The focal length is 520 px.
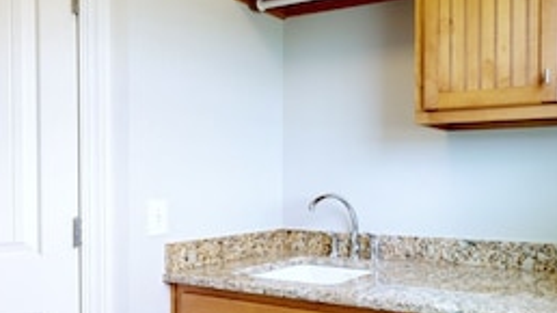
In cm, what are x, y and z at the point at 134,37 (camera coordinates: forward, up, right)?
(185, 38, -42)

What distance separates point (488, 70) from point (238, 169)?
1086 mm

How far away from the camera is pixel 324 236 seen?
2199 millimetres

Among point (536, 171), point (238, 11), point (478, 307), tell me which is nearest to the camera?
point (478, 307)

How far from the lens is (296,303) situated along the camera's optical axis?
5.12 ft

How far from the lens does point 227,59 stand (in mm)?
2140

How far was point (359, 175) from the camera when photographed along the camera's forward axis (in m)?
2.12

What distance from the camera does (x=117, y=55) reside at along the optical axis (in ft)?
5.99

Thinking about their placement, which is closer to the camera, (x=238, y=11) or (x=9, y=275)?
(x=9, y=275)

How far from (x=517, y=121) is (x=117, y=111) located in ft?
4.16

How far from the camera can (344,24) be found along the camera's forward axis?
7.11ft

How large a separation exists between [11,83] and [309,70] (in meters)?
1.05

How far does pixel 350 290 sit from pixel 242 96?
102 cm

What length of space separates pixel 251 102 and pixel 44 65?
0.73 metres

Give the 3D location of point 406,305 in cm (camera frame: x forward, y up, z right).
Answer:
(131, -40, 35)

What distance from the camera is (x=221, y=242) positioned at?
2.06 meters

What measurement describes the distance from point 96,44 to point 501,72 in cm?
126

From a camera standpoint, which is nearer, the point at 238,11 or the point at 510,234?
the point at 510,234

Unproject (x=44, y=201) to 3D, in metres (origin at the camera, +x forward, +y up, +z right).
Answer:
(1.79, -0.15, -0.67)

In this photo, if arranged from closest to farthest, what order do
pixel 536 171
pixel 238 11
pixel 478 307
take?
pixel 478 307, pixel 536 171, pixel 238 11

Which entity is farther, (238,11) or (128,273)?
(238,11)

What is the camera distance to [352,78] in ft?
7.04

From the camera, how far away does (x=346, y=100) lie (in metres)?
2.16
